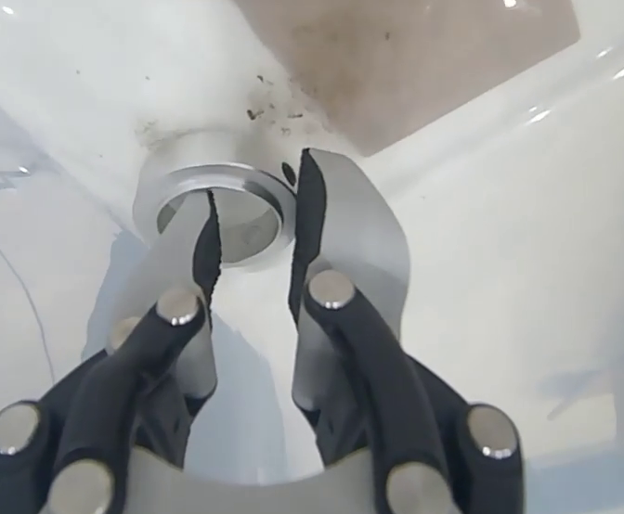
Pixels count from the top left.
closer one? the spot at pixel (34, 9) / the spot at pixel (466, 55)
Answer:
In the comparison between the spot at pixel (34, 9) and the spot at pixel (466, 55), the closer to the camera is the spot at pixel (34, 9).
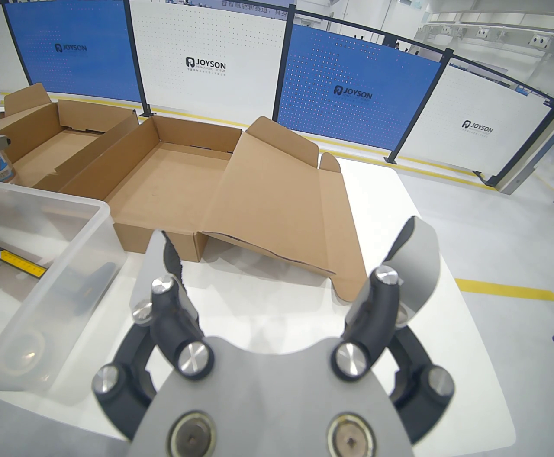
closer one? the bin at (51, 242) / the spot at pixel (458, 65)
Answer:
In the comparison between the bin at (51, 242) and the spot at pixel (458, 65), the closer to the camera is the bin at (51, 242).
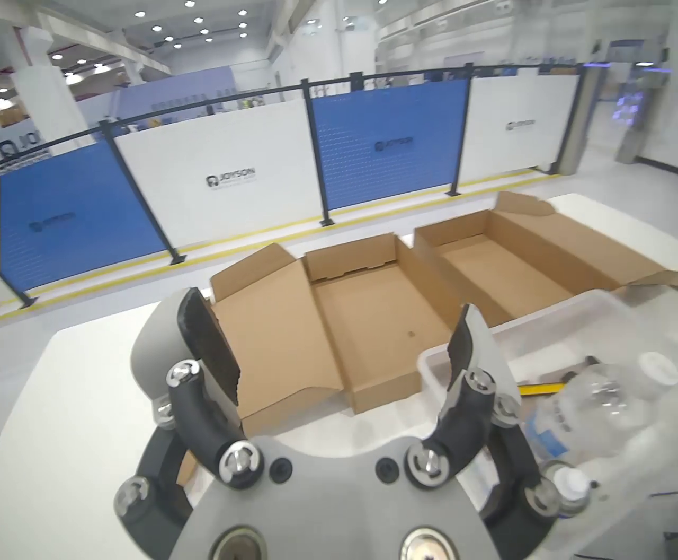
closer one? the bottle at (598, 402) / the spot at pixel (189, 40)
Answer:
In the comparison between the bottle at (598, 402) and the spot at pixel (189, 40), the closer to the camera is the bottle at (598, 402).
